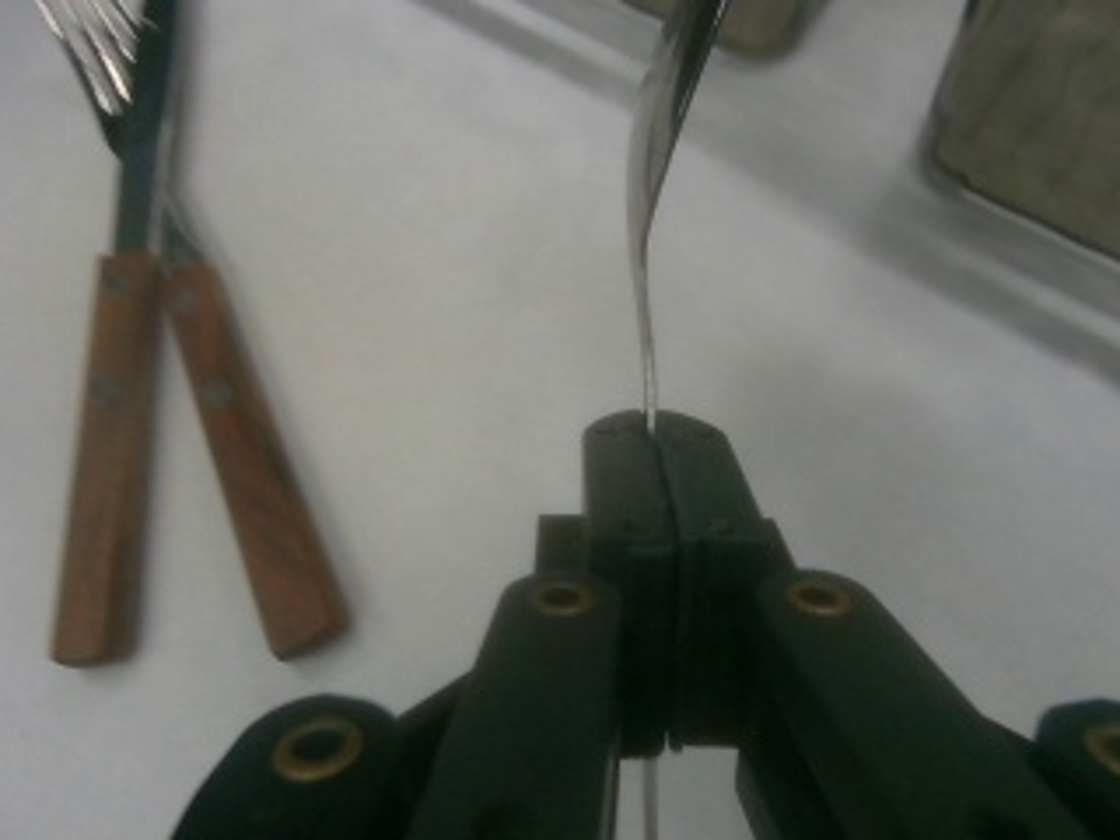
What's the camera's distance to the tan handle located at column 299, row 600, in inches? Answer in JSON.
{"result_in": 6.1}

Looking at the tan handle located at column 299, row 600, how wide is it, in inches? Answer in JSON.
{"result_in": 0.6}

